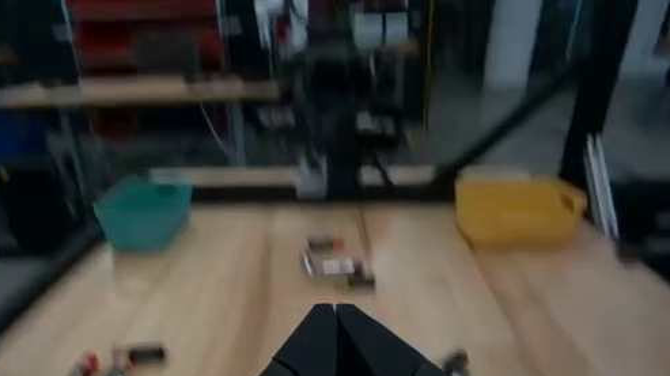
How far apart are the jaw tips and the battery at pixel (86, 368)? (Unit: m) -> 0.354 metres
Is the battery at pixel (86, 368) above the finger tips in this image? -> no
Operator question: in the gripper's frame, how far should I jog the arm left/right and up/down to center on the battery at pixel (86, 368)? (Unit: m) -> left: 0.195 metres, down: 0.179 metres
